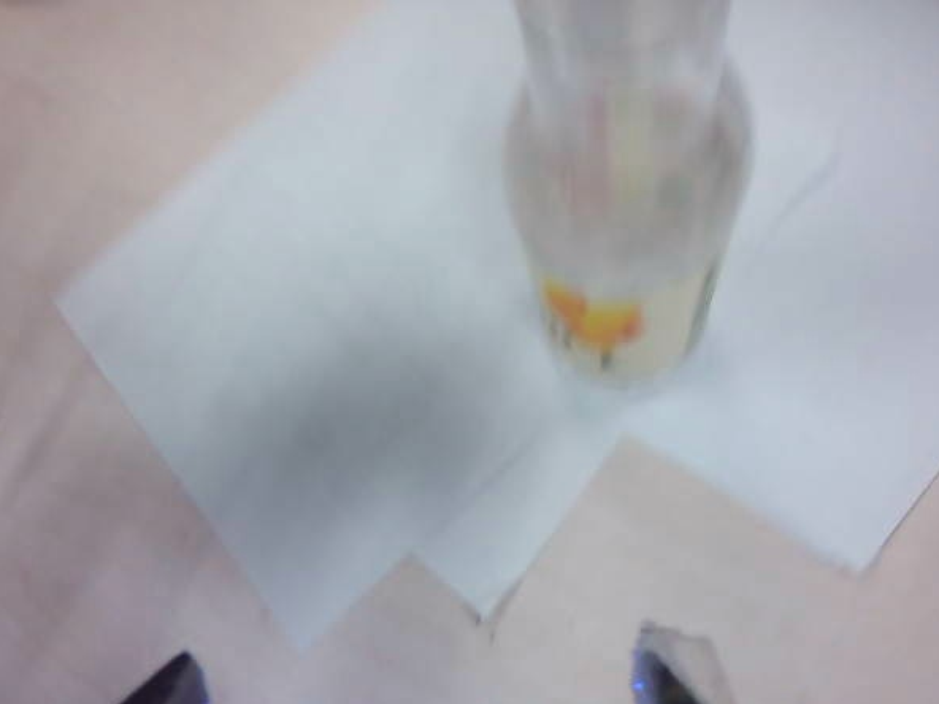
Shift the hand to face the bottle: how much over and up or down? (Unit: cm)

right by 4.0, up by 3.2

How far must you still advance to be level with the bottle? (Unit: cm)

10.3

